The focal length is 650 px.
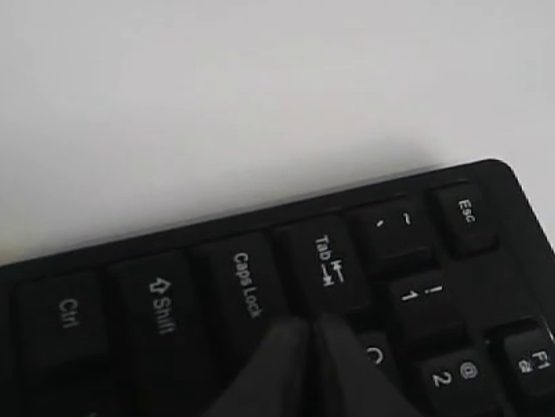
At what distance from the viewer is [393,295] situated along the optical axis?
0.482 ft

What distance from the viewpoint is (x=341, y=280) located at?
148 mm

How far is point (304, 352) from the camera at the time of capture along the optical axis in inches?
3.94

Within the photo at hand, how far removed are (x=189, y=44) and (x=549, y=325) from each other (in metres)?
0.127

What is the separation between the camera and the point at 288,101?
0.194m

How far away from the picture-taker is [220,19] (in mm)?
204

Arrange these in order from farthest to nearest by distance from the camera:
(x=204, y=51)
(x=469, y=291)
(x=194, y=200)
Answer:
(x=204, y=51) → (x=194, y=200) → (x=469, y=291)

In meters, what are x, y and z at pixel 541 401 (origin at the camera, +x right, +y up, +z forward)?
(0.057, -0.042, 0.140)

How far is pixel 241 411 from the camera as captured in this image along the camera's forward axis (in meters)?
0.082

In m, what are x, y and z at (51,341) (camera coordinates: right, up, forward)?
(-0.046, -0.027, 0.136)

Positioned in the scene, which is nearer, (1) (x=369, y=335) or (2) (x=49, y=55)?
(1) (x=369, y=335)

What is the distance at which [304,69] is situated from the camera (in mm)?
200

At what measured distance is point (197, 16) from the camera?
204 millimetres

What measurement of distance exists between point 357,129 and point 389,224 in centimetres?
4.6

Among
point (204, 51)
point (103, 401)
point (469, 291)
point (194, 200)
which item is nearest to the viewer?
point (103, 401)

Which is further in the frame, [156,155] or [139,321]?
[156,155]

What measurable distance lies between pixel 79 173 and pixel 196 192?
31 mm

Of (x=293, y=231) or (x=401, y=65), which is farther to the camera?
(x=401, y=65)

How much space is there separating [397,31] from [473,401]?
0.402ft

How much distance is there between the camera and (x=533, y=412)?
0.455 ft

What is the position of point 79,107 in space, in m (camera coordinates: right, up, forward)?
(-0.055, 0.028, 0.184)

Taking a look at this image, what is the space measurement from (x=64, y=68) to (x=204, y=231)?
0.235 ft

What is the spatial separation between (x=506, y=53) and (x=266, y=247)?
0.381 ft
